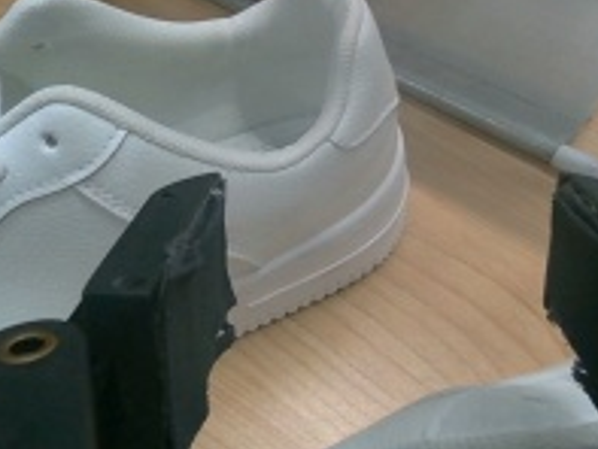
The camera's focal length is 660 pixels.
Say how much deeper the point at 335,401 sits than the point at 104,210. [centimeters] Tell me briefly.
4.8 cm.

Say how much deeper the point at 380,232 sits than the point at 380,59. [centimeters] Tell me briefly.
3.7 cm.

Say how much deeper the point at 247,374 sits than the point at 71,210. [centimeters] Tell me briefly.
5.7 cm.

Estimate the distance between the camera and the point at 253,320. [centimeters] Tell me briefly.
It's about 23.1 cm away.

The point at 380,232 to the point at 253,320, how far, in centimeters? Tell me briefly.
I'd say 5.5 cm.

